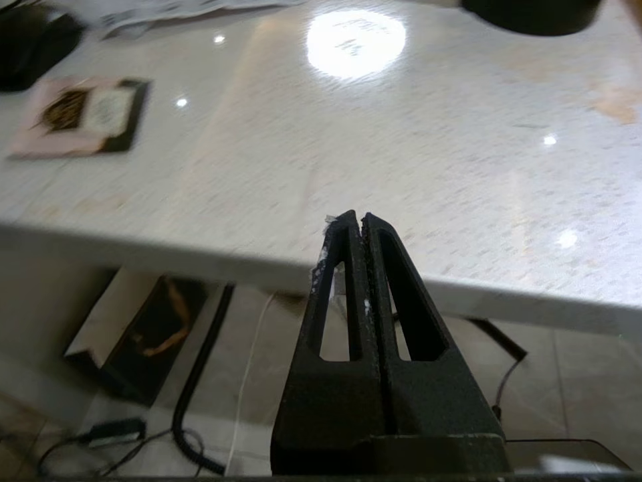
The 3D distance between the surface at (575, 263) and the surface at (105, 337) comes to 90.2cm.
The depth of the surface at (481, 237) is 27.1cm.
A string stretched from the surface at (567, 363) to the surface at (481, 237) would measure 105.1cm.
The range offset of the surface at (105, 337) beyond the surface at (575, 263) is 63.9cm.
The surface at (590, 137) lies at a distance from the surface at (272, 225) of about 25.0cm.
